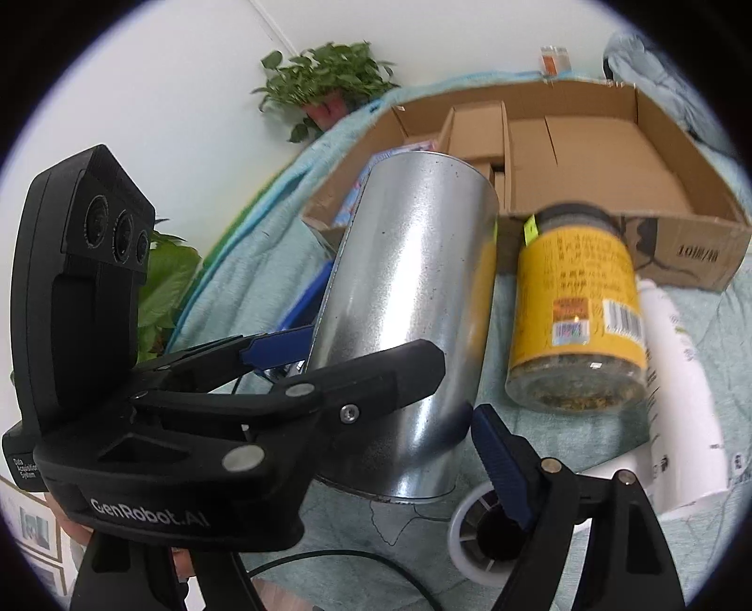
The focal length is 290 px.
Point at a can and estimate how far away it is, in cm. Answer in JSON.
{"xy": [413, 272], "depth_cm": 10.6}
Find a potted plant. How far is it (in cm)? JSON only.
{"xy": [301, 85], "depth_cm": 55.8}
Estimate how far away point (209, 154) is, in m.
0.559
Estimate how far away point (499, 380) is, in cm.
17.4
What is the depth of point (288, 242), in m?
0.389
